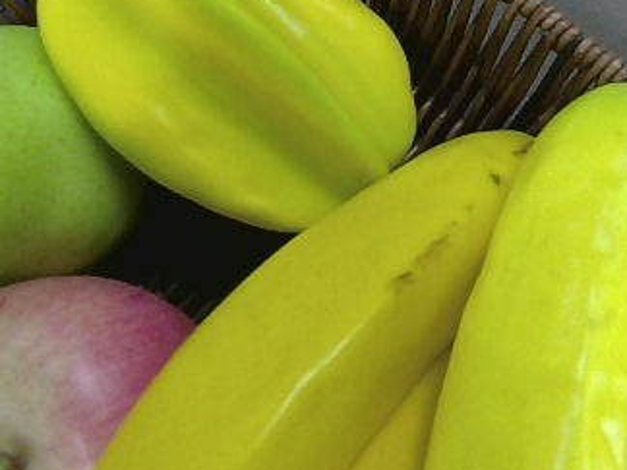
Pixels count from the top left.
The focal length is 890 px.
Prompt: I need to know which is nearer the camera, pixel x=279, y=111 or pixel x=473, y=397. Tell me briefly.
Response: Pixel x=473, y=397 sits closer.

Prompt: Work out how far pixel x=473, y=41 is from the camera's viewpoint. Tell me briefly.
Response: I'd estimate 25.3cm.

Prompt: Estimate the true distance between pixel x=473, y=397 and pixel x=525, y=441. Tell me briefly.
Response: About 1.2cm apart.

